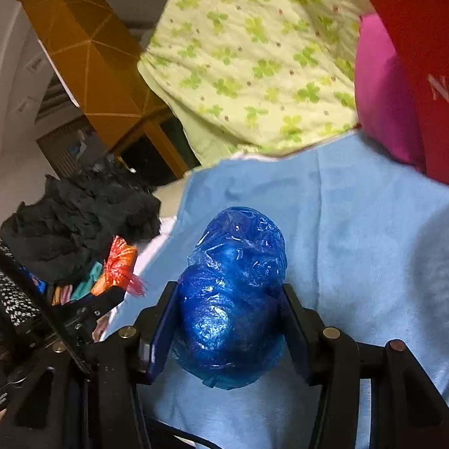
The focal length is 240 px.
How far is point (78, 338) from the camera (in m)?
0.14
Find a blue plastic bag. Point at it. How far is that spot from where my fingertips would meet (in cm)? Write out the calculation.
Where the fingertips would meet: pixel (228, 288), depth ≈ 12.9 cm
Blue plastic bag: pixel (229, 339), depth ≈ 8.8 cm
Forward = object depth − fingertip depth = 8.8 − 12.9 = -4.1 cm
Right of the fingertips ≈ 0.0 cm
Down from the fingertips ≈ 1.1 cm
Distance = √(forward² + right² + down²) = √((-4.1)² + 0.0² + 1.1²) = 4.2 cm
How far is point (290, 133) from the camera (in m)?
0.83
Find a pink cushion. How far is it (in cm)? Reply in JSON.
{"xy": [387, 111], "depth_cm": 33.0}
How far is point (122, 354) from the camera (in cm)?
6.3
